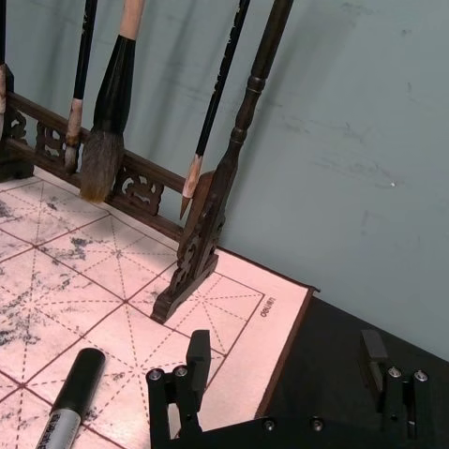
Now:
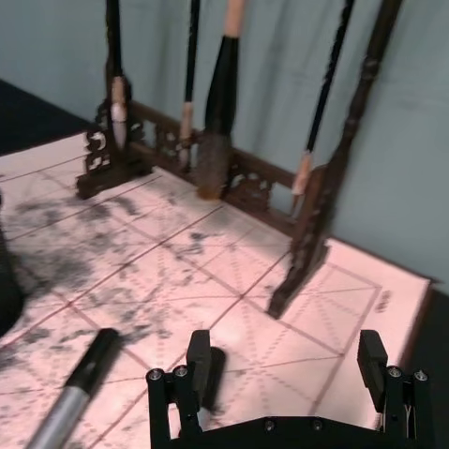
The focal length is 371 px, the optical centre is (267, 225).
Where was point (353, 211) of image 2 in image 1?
[243, 224]
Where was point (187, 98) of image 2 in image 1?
[77, 95]
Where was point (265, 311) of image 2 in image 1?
[149, 316]
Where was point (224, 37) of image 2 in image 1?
[119, 36]
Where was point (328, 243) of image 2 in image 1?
[217, 252]
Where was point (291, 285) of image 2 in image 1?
[177, 289]
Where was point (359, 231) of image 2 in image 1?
[248, 244]
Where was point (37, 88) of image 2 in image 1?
out of view
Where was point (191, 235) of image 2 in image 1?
[72, 241]
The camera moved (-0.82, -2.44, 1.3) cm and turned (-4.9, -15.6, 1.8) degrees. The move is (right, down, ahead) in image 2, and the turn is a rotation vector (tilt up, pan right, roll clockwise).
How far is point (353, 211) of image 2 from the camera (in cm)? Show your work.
Match in image 1: (243, 224)
Lens distortion: small
Corrected for the turn = (243, 224) rotated by (4.9, 15.6, -1.8) degrees = (345, 191)
Disparity in y = 191 - 211 = -20 px
Pixels from centre = 191 - 225 = -34 px
Depth = (focal length · move down - pixels from centre · move ahead) / disparity = (371 · (-2.44) - (-34) · 1.3) / (-20) = (-905.24 - (-44.2)) / (-20) = -861.04 / (-20) = 43.1 cm
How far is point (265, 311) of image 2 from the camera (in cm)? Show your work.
Match in image 1: (149, 316)
Lens distortion: small
Corrected for the turn = (149, 316) rotated by (4.9, 15.6, -1.8) degrees = (257, 281)
Disparity in y = 281 - 311 = -30 px
Pixels from centre = 281 - 225 = 56 px
Depth = (focal length · move down - pixels from centre · move ahead) / disparity = (371 · (-2.44) - 56 · 1.3) / (-30) = (-905.24 - 72.8) / (-30) = -978.04 / (-30) = 32.6 cm
